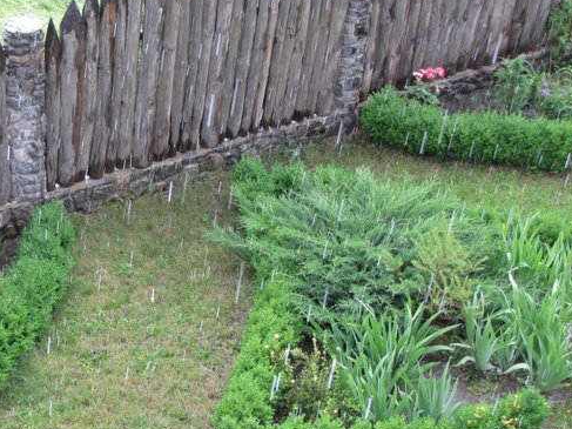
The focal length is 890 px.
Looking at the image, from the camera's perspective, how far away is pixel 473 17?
10539 mm

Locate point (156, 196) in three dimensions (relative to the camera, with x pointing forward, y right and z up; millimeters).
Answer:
(8300, -1219, 167)

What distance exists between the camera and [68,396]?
19.7 feet

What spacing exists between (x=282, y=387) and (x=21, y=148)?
119 inches

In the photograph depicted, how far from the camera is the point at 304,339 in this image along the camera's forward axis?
6.83 meters

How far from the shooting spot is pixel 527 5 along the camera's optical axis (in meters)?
11.1

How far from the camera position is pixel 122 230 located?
7.79 meters

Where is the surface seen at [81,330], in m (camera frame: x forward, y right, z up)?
(6.58, -1.55, -0.88)

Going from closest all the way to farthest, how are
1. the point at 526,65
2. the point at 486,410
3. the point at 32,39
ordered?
the point at 486,410 < the point at 32,39 < the point at 526,65

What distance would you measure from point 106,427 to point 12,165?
264 cm

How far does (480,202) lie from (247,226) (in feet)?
7.69

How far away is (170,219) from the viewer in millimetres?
8020

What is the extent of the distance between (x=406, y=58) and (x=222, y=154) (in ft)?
8.51

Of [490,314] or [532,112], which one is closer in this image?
[490,314]

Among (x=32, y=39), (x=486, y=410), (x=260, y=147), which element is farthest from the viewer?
(x=260, y=147)

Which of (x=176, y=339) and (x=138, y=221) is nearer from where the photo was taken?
(x=176, y=339)

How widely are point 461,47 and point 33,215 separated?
5651mm

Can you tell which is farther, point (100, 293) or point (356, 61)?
point (356, 61)

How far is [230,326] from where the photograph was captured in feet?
22.6

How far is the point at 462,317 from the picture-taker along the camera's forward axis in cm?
689

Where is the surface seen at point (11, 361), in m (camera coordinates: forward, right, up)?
(5.94, -1.90, -1.01)

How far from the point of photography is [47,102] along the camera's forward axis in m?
7.31

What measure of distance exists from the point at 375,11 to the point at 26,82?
401cm
